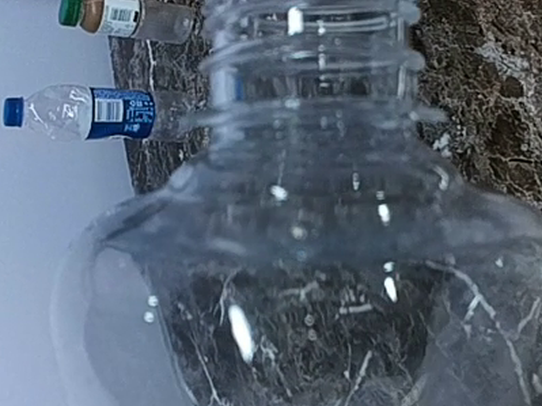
What's the distance to pixel (57,158) from the camera position?
[A] 22.8 cm
[B] 40.4 cm
[C] 71.5 cm
Answer:
C
Need the closer of pixel (124,136) and pixel (50,261) to the camera.
[A] pixel (124,136)
[B] pixel (50,261)
Answer:
A
Depth difference? pixel (12,262) vs. pixel (84,129).
[A] 13.2 cm
[B] 29.4 cm
[C] 8.8 cm
[D] 19.7 cm
Answer:
A
distance from camera to pixel (42,357)?
[A] 85.3 cm
[B] 58.0 cm
Answer:
B
Tell me the distance from the camera to pixel (520,40).
[A] 3.4 cm
[B] 6.7 cm
[C] 26.4 cm
[D] 13.3 cm
Answer:
C
What's the 3D distance pixel (50,261) to pixel (520,40)?
[A] 93.7 cm
[B] 65.2 cm
Answer:
B
